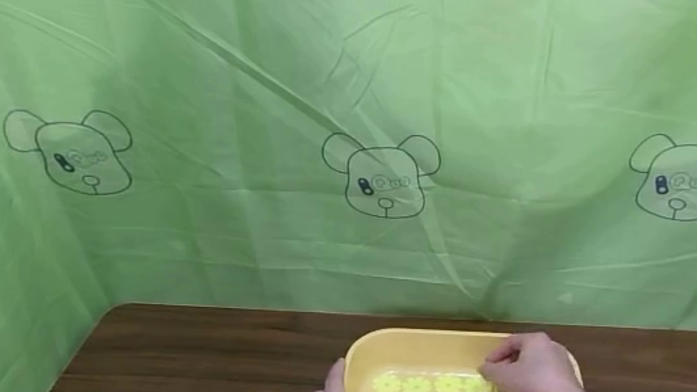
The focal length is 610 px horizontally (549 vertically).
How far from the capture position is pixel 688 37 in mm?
491

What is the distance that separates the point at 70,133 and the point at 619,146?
0.55m

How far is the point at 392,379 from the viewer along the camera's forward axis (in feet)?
2.19

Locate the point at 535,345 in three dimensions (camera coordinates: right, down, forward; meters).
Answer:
(0.178, 0.159, 0.557)

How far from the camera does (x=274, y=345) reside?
756 millimetres

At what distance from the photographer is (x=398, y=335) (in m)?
0.67

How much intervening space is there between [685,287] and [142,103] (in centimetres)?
62.9

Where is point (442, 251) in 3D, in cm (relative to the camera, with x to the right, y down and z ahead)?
(10.8, 7.1, 69.4)

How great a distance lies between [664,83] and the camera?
0.52 metres

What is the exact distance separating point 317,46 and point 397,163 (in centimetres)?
15.0

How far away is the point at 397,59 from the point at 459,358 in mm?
369

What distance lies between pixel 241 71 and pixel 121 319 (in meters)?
0.41

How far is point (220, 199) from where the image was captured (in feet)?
2.28

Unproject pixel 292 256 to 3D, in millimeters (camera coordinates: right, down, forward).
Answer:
(-65, 80, 730)

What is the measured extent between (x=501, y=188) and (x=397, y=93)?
15.4cm

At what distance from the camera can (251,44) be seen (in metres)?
0.58

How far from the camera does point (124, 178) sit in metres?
0.70

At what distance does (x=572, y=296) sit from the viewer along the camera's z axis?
27.89 inches
